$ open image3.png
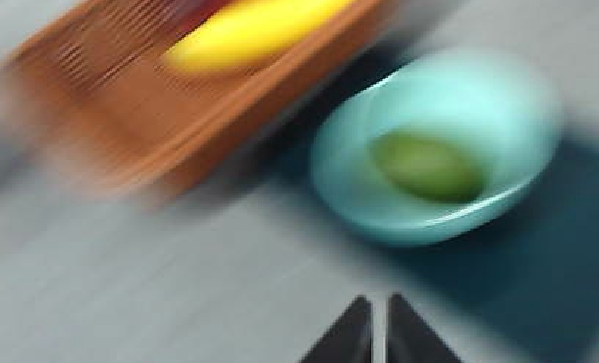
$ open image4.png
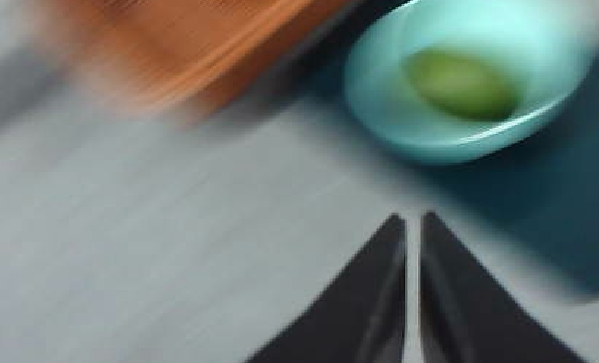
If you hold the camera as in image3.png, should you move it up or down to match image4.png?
Down.
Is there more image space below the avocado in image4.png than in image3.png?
Yes.
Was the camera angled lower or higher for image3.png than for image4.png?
Higher.
